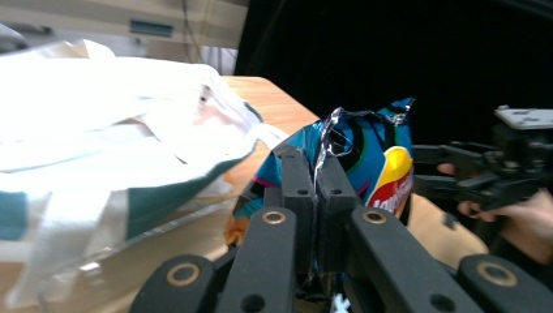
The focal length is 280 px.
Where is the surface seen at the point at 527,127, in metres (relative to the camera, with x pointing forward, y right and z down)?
(0.290, 0.259, -0.031)

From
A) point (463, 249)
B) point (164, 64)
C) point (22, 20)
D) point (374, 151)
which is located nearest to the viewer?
point (374, 151)

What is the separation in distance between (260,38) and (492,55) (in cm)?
99.4

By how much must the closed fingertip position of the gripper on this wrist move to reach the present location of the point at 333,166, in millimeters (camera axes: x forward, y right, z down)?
(-15, 10, -4)

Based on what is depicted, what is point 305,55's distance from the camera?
4.960ft

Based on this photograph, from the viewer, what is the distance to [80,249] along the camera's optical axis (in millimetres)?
150

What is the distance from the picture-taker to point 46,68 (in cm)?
29.6

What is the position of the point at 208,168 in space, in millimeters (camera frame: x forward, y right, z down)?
(222, -54, 9)

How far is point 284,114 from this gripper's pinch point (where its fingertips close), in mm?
495

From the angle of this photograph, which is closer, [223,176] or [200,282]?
[200,282]

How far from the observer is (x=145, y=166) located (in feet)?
1.076

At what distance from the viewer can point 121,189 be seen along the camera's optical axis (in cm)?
16.6

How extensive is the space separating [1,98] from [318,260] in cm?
34.9

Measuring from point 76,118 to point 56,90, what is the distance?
0.114 ft

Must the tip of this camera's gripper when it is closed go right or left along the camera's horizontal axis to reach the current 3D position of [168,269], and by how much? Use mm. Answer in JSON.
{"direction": "left", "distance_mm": 31}

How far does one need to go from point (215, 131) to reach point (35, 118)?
0.190m

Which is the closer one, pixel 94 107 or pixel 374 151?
pixel 374 151

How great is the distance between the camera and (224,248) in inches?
11.38

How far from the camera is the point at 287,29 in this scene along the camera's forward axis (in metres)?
1.451

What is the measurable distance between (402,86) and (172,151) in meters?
1.100

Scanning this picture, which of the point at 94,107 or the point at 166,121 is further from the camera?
the point at 166,121

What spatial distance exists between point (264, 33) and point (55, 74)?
1.263m

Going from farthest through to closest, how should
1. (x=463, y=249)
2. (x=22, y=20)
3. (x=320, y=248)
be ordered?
(x=22, y=20) > (x=463, y=249) > (x=320, y=248)

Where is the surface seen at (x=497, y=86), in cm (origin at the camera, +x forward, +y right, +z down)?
(96.6, 75.9, -24.1)

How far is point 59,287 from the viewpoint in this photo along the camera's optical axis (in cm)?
15.1

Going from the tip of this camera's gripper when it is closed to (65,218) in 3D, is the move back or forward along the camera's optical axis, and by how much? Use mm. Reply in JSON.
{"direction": "forward", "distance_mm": 30}

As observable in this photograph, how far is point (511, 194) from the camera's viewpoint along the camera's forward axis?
0.292m
